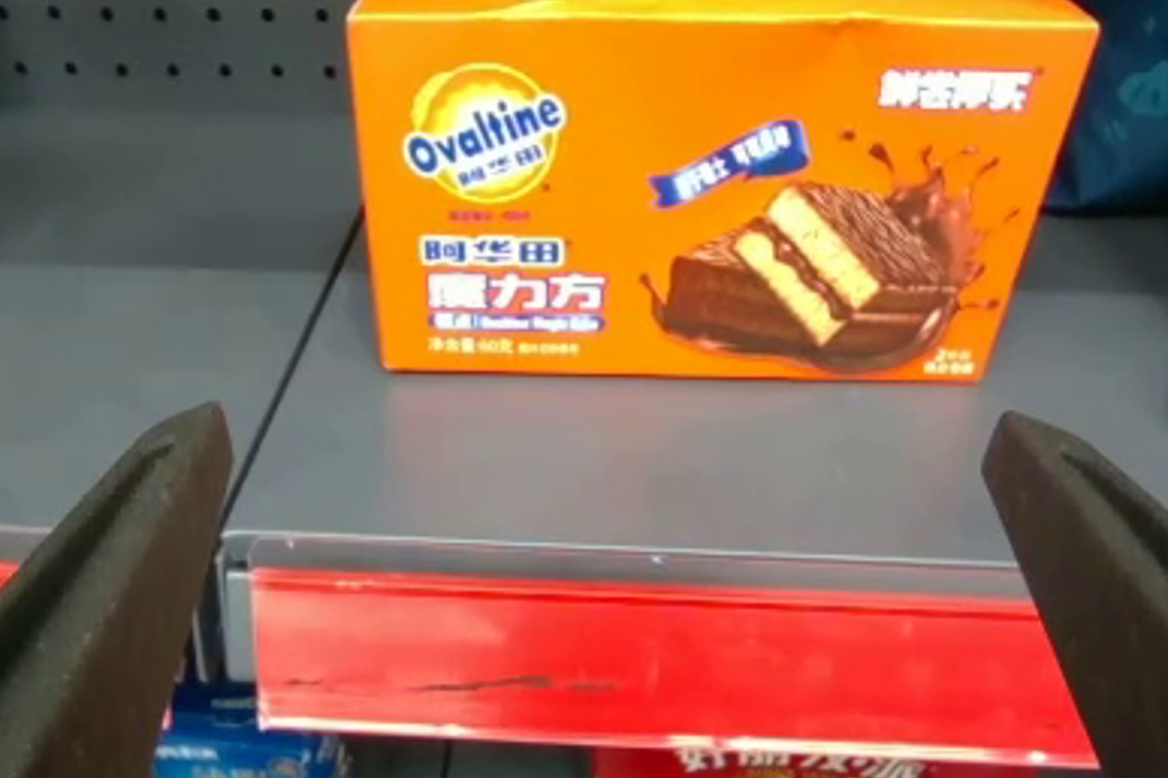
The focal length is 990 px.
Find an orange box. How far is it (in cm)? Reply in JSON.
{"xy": [707, 170], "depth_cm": 26.1}
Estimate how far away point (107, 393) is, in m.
0.290
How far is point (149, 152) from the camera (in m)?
0.422
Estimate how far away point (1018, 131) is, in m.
0.255
